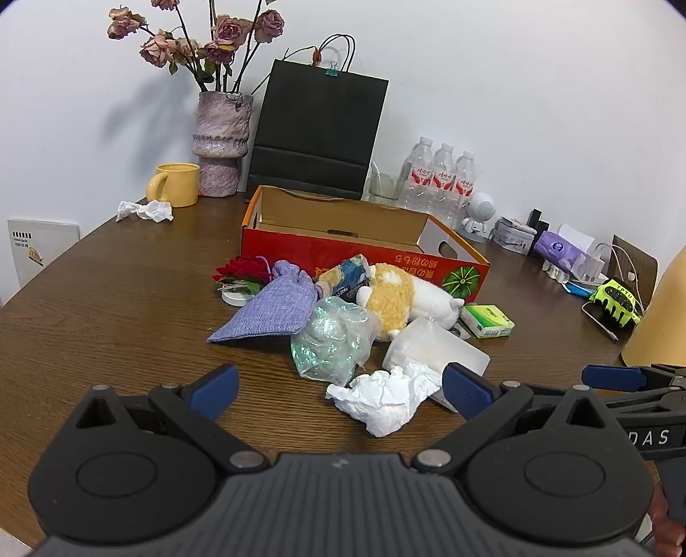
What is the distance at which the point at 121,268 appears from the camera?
343 mm

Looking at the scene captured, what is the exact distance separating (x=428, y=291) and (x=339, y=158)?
424 millimetres

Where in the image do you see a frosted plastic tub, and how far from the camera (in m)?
[437, 349], 0.276 m

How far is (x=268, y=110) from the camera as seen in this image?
1.936 ft

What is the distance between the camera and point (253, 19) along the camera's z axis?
0.496 m

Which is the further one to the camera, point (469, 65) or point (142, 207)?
point (469, 65)

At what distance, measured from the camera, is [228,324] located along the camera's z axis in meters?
0.273

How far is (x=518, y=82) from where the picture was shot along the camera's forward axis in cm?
67.1

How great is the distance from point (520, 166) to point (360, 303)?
80.4cm

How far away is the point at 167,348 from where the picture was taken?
0.829 ft

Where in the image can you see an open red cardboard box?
[353,250]

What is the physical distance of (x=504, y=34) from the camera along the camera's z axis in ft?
1.955

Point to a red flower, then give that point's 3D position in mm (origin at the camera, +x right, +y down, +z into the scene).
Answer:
(242, 269), at (-100, -18, 315)

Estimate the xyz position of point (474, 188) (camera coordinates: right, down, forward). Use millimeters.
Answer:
(378, -280, 830)

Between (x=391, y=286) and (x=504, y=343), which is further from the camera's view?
(x=504, y=343)

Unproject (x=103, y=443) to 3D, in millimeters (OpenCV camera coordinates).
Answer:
(-55, 36, 52)

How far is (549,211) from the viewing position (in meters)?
0.878

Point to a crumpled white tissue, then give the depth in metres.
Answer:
(386,396), 0.225 metres

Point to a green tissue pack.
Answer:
(489, 320)

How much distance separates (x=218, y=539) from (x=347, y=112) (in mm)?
706

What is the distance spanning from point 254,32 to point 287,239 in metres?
0.474

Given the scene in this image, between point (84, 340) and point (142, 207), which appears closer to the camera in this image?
point (84, 340)

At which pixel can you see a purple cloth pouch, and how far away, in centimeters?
[270, 308], 26.8 centimeters
